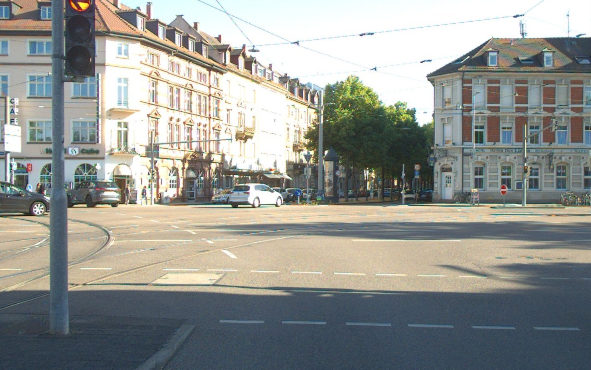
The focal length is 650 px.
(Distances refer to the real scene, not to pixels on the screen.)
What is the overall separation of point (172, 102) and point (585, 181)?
41.4 meters

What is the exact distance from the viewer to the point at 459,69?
56502mm

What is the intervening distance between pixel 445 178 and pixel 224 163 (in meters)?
28.6

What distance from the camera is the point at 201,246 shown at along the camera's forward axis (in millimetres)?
14532

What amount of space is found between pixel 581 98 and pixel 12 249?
5390 cm

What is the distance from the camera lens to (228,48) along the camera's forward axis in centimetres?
7777

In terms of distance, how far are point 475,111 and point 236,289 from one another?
51.4m

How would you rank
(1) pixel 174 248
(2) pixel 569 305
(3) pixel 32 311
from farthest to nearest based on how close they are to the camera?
1. (1) pixel 174 248
2. (2) pixel 569 305
3. (3) pixel 32 311

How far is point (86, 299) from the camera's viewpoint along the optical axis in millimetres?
7988

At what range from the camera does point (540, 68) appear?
186 feet

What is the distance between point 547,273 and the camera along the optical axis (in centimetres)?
1107

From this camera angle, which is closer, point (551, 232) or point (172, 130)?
point (551, 232)

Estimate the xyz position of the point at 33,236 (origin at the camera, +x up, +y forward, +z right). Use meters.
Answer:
(-1.31, 17.88, -7.09)

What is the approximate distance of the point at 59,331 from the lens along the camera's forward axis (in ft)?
20.4

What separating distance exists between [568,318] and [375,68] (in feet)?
56.1

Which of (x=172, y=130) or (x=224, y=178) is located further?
(x=224, y=178)

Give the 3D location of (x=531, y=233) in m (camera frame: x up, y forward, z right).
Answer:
(-1.38, 19.09, 7.05)

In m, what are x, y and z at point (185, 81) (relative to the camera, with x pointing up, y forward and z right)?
(10.31, 68.45, -11.56)

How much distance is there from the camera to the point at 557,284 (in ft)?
32.3

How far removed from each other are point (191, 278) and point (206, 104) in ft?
213

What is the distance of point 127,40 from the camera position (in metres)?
58.8

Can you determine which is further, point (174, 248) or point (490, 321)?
point (174, 248)

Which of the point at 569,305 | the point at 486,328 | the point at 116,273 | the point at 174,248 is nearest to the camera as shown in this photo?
the point at 486,328
